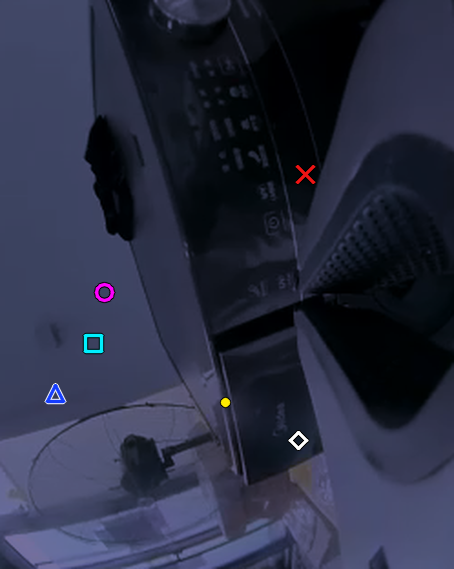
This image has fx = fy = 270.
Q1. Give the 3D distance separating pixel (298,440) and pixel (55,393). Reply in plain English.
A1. About 996 millimetres.

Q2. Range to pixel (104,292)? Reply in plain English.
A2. 936 millimetres or so.

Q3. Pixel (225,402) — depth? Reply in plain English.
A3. It's about 269 millimetres away.

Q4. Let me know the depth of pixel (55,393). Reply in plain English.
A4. Somewhere near 899 millimetres.

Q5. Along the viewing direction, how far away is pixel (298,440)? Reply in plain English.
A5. Depth: 301 millimetres.

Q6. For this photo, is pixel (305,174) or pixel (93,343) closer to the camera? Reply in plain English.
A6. Pixel (305,174) is nearer the lens.

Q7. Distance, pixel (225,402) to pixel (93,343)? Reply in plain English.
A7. Roughly 845 millimetres.

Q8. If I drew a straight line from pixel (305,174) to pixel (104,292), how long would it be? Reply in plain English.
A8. Looks like 868 millimetres.

